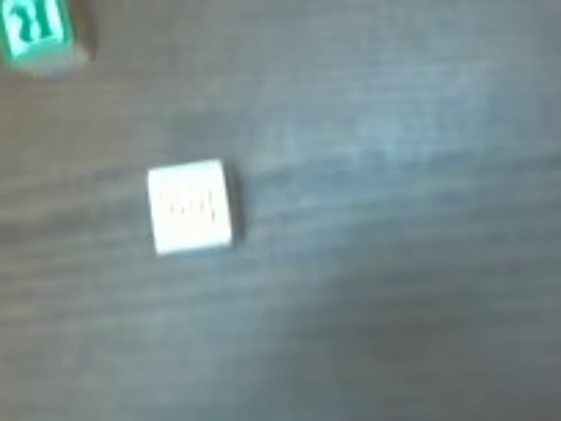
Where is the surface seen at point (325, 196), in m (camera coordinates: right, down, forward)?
(0.017, -0.006, 0.364)

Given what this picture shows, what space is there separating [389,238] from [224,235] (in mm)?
67

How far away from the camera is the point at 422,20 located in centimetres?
36.2

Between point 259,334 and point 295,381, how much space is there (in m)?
0.022

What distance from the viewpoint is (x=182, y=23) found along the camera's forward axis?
371 millimetres

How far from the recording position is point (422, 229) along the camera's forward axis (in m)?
0.360

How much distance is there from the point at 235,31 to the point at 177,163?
0.197 feet

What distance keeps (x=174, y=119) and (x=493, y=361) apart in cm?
15.5

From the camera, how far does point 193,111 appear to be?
1.214 feet

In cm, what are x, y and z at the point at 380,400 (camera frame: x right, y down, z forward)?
(3.6, 7.2, 36.0)

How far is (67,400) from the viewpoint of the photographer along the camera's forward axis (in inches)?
14.62

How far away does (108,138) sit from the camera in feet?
1.224

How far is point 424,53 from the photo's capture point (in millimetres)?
362

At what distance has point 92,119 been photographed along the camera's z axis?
0.374 m

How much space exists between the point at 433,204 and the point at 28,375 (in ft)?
0.591

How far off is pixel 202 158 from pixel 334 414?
0.113 metres

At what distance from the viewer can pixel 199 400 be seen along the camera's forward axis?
366 millimetres

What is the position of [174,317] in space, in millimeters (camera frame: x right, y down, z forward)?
(-44, 43, 368)
